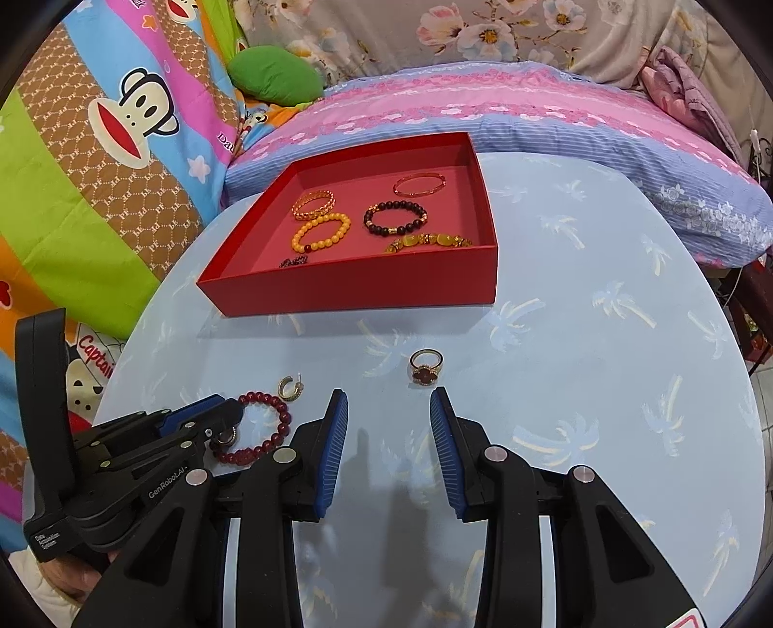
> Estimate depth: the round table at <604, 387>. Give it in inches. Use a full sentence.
The camera is separated from the round table at <604, 387> by 5.6 inches.
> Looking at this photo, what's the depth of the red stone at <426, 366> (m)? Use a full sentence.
The distance from the camera to the red stone at <426, 366> is 0.171 meters.
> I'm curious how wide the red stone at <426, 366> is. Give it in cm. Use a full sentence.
Side to side, the width of the red stone at <426, 366> is about 2.2 centimeters.
